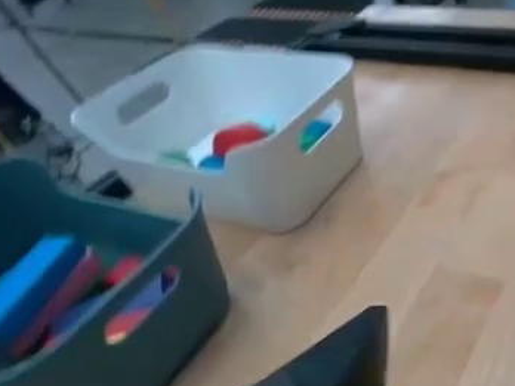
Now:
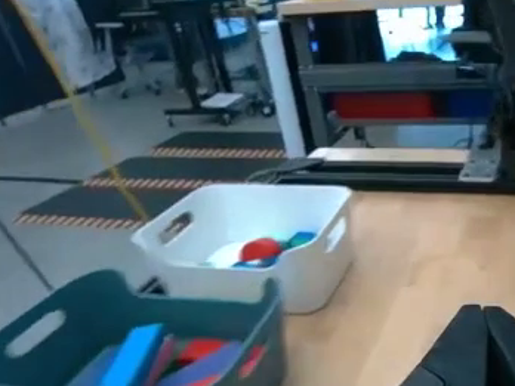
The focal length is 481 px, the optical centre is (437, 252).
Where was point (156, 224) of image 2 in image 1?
[111, 96]
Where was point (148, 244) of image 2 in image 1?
[92, 125]
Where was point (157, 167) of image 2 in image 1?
[250, 30]
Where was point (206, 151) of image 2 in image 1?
[301, 13]
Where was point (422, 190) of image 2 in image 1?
[479, 67]
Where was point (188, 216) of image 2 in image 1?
[163, 88]
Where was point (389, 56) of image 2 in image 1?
out of view
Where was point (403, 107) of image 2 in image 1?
out of view
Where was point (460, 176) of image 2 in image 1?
out of view
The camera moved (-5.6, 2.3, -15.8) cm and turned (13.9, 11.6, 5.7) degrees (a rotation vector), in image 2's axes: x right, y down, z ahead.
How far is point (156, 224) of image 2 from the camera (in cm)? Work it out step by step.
In image 1: (111, 96)
Lens distortion: small
Corrected for the turn = (111, 96) rotated by (-13.9, -11.6, -5.7) degrees = (-47, 244)
Parallax in x = -47 - 156 = -203 px
Pixels from centre = -47 - 437 = -484 px
Depth = (focal length × move right - pixels from centre × move ahead) / parallax = (481 × (-5.6) - (-484) × (-15.8)) / (-203) = (-2693.6 - 7647.2) / (-203) = -10340.8 / (-203) = 50.9 cm
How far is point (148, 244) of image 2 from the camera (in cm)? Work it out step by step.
In image 1: (92, 125)
Lens distortion: too large to triangulate
Depth ≈ 48.7 cm
